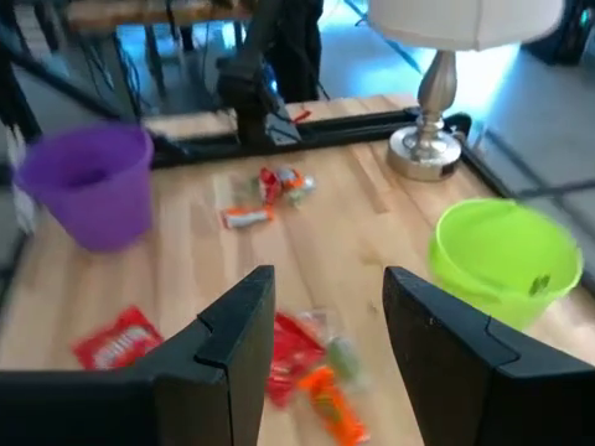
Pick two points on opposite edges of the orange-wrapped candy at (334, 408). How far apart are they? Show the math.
Actual span ~ 3.1 cm
Edges: (320, 418), (346, 401)
Span in the image = sqrt((346 - 320)**2 + (418 - 401)**2) = 31 px
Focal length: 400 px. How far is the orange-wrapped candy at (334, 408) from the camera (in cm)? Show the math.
Distance = focal length * actual span / span in the image = 400 * 3.1 / 31 = 40.0 cm
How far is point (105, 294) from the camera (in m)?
0.510
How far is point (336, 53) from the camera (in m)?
3.149
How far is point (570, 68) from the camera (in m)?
3.174
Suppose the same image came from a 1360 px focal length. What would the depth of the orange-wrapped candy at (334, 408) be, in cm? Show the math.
Distance = focal length * actual span / span in the image = 1360 * 3.1 / 31 = 136.0 cm
